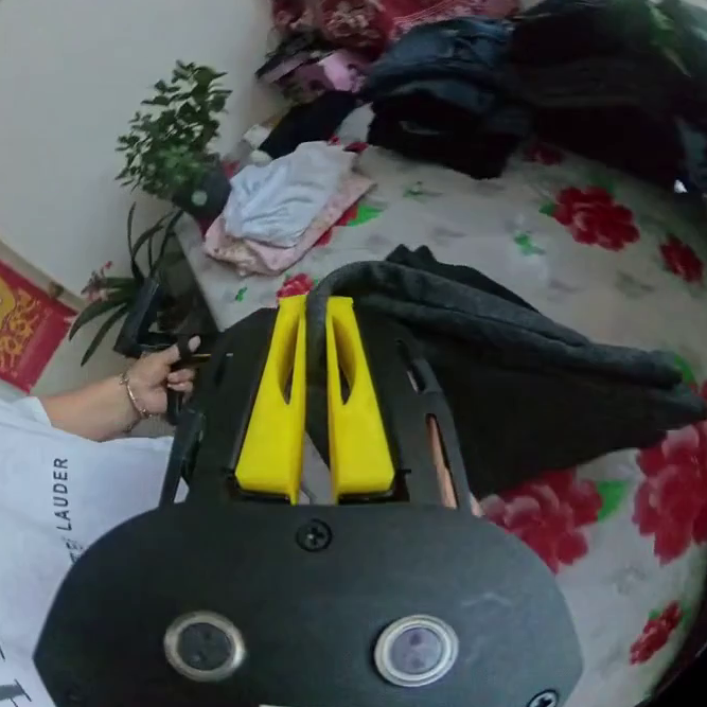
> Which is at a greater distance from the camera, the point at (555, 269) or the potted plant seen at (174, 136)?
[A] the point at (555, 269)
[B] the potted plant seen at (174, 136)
B
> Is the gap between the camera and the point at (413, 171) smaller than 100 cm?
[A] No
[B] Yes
B
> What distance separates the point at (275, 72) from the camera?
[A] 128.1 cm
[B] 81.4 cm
B
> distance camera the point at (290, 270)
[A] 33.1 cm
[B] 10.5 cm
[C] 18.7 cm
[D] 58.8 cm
D
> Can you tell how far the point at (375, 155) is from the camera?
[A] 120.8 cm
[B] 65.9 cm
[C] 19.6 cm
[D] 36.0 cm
B
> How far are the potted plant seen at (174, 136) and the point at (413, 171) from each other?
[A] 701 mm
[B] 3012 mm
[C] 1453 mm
A
